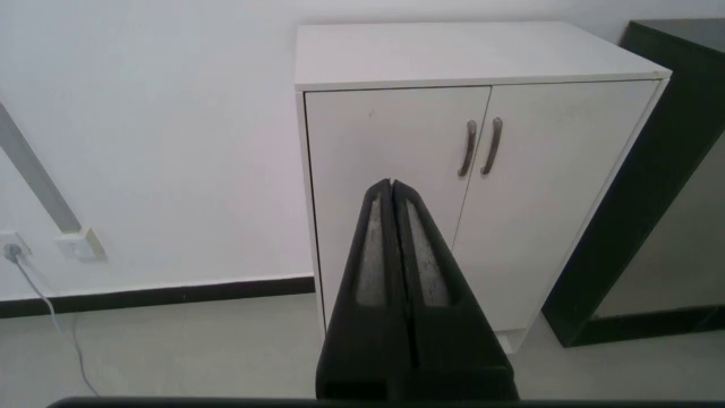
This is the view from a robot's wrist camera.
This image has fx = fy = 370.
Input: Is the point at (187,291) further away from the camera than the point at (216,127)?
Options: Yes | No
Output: Yes
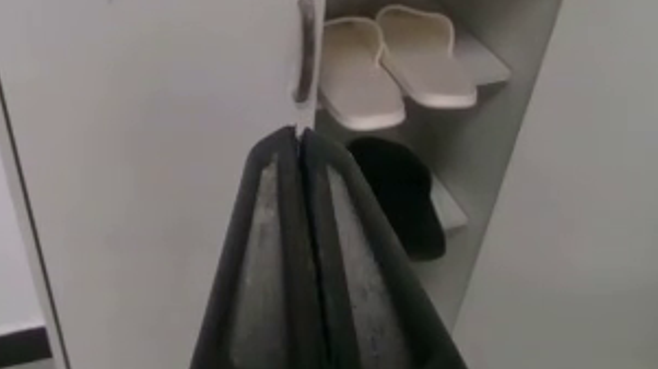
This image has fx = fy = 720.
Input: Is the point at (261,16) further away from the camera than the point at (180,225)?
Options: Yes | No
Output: No
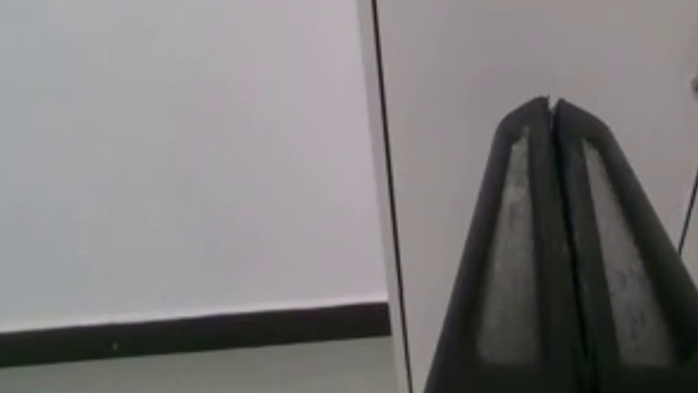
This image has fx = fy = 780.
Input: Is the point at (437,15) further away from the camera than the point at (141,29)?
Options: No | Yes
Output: No
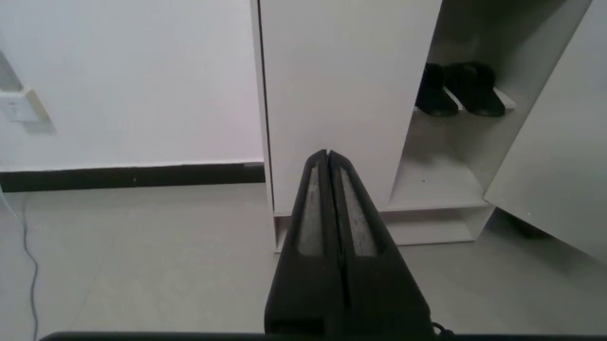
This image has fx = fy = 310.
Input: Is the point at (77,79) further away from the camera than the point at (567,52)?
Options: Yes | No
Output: Yes
